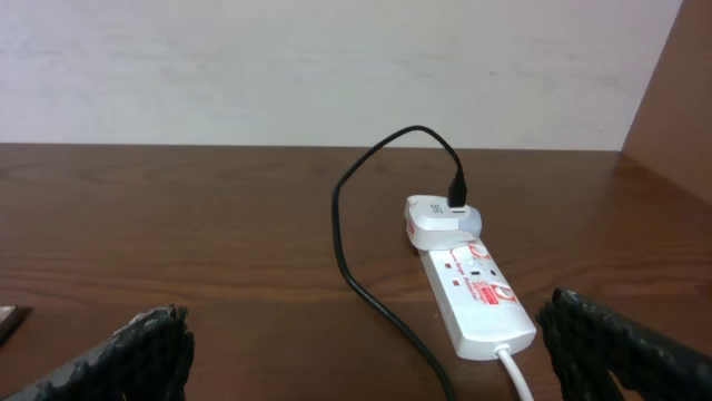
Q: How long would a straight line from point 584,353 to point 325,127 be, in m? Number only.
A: 0.549
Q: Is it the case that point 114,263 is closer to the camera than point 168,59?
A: Yes.
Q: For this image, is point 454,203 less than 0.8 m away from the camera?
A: Yes.
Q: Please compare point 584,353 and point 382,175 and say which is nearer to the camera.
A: point 584,353
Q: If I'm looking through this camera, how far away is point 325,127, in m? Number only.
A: 0.597
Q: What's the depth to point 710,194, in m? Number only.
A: 0.495
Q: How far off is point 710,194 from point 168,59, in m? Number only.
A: 0.793
